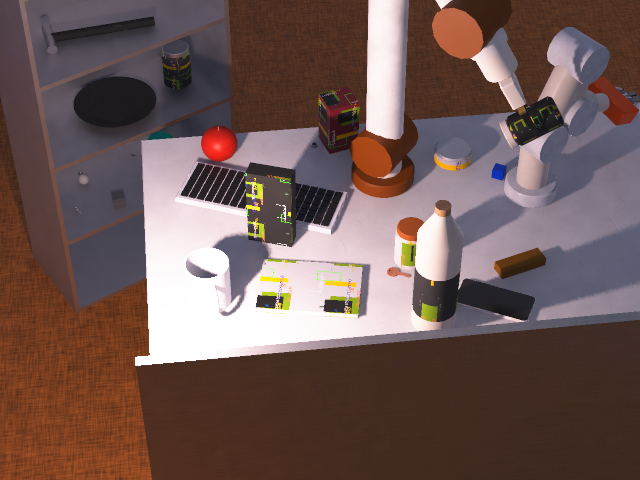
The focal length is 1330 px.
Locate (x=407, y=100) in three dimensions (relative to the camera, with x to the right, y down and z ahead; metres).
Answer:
(0.310, -0.494, 4.718)

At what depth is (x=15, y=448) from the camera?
3614mm

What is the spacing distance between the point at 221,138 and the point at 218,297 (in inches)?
18.41

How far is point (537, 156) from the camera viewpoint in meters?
2.814

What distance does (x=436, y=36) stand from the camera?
2.480 metres

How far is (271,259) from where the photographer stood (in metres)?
2.786

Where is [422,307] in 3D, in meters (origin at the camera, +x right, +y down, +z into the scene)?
(0.200, 0.132, 2.606)

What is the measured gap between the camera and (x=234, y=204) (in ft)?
9.521

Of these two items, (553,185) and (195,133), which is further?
(195,133)

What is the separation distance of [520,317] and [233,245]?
2.049ft

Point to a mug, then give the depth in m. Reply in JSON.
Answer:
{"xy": [207, 281], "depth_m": 2.620}

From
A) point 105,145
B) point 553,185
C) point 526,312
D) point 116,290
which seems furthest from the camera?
point 116,290

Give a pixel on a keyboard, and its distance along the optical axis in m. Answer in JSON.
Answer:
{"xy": [231, 196], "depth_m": 2.921}

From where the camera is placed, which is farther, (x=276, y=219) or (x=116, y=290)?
(x=116, y=290)

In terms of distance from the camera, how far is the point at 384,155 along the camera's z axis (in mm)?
2857

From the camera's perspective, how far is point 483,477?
2625 millimetres

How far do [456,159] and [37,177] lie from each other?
132.0 cm

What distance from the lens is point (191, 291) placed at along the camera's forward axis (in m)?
2.657

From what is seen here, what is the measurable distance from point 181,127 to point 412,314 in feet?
5.552
